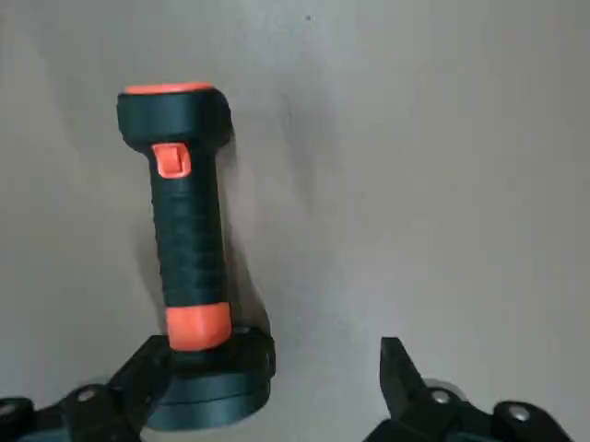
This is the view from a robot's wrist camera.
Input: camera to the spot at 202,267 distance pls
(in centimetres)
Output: 17.0 centimetres
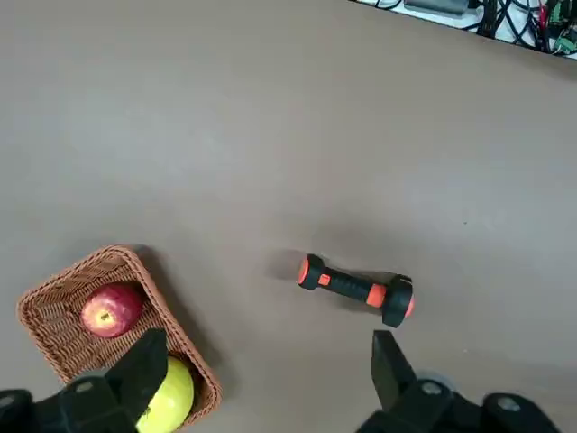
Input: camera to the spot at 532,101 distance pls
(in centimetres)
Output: 55.9 centimetres
